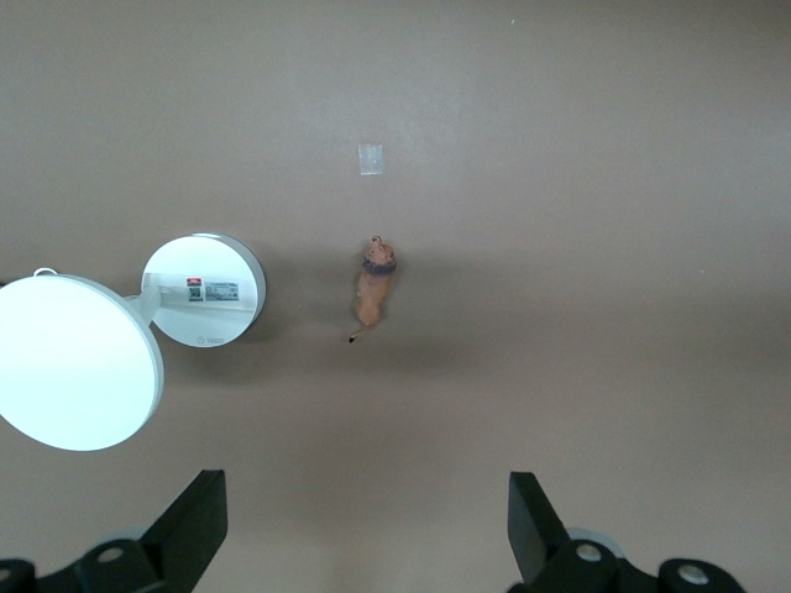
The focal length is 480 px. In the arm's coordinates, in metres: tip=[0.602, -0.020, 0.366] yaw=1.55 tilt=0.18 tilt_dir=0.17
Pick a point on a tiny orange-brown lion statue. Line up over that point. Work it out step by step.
Tiny orange-brown lion statue: at (380, 258)
Where the gripper would land: (377, 280)
Error right in the image ≈ 0.004 m
Error up in the image ≈ 0.024 m
Image right, in the arm's axes = (cos(yaw), sin(yaw)) = (cos(1.55), sin(1.55)) = (0.021, 1.000)
Image up, in the arm's axes = (-sin(yaw), cos(yaw)) = (-1.000, 0.021)
Move = error right · image right + error up · image up = 0.004 · (0.021, 1.000) + 0.024 · (-1.000, 0.021) = (-0.024, 0.005) m
Target = tip + move = (0.602, -0.020) + (-0.024, 0.005) = (0.578, -0.015) m
Length of the move = √((-0.024)² + 0.005²) = 0.025 m
Lined up before moving (within 0.02 m)? 0.025 ≥ 0.02, so no
